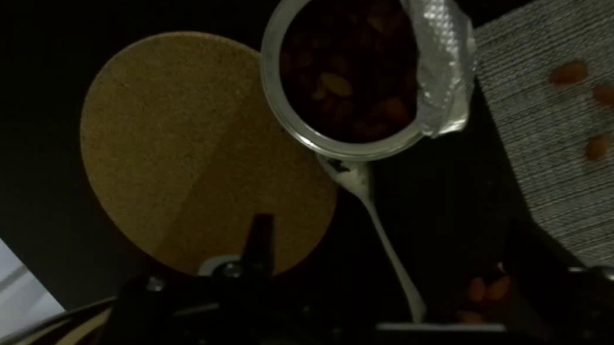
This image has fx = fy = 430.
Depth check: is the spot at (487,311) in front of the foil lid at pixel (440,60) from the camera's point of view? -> No
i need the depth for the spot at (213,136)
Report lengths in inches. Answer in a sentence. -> Seen from the camera, the spot at (213,136) lies at a depth of 11.1in.
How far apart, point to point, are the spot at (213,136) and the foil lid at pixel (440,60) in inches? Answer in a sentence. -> The real-world distance between the spot at (213,136) and the foil lid at pixel (440,60) is approximately 6.2in.
